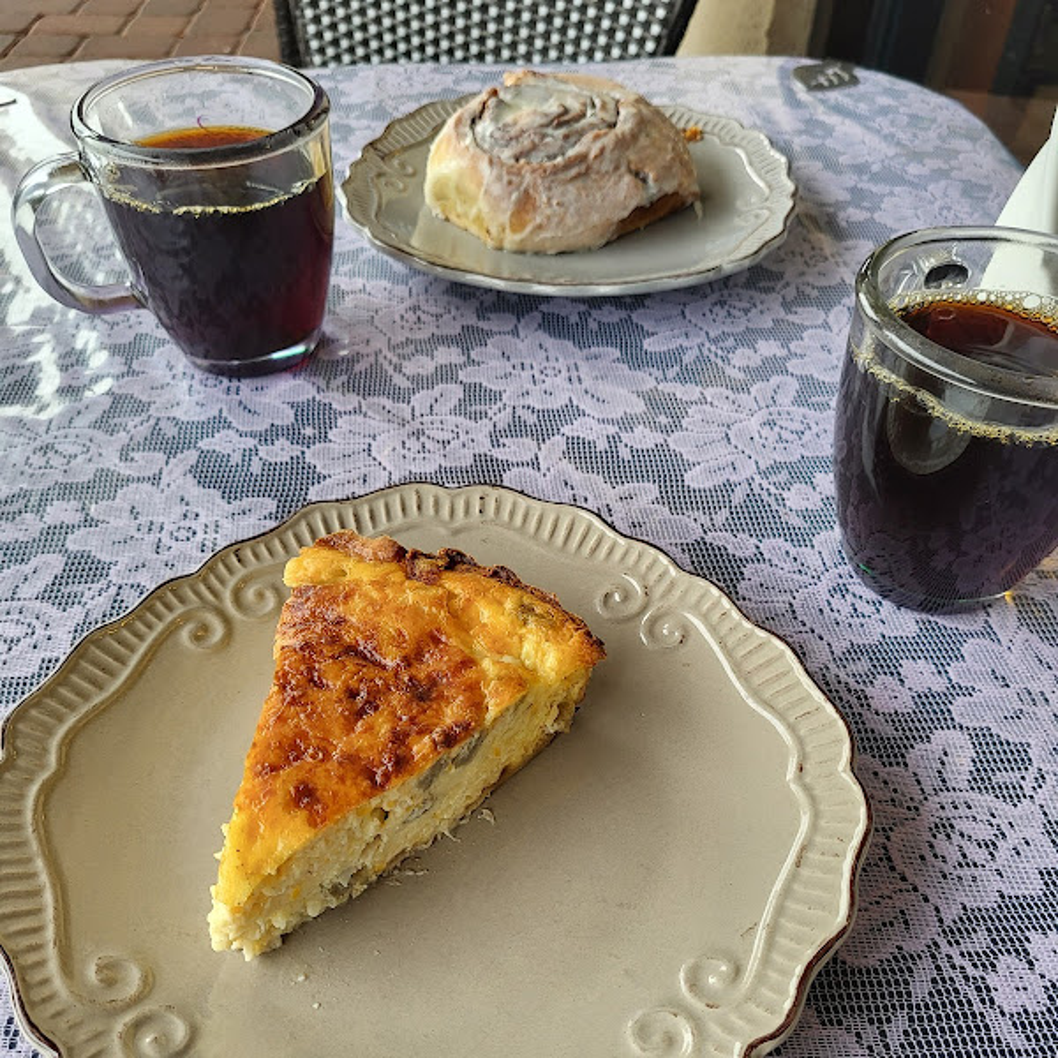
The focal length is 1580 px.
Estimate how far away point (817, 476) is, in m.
0.56
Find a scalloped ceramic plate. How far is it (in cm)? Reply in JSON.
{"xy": [600, 272], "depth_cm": 62.0}
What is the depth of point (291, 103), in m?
0.58
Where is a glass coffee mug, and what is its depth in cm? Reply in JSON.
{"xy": [203, 205], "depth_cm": 54.0}
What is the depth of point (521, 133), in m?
0.63
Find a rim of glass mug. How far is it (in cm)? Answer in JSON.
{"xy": [203, 152], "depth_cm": 52.6}
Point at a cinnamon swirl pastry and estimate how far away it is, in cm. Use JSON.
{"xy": [556, 163], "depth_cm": 62.2}
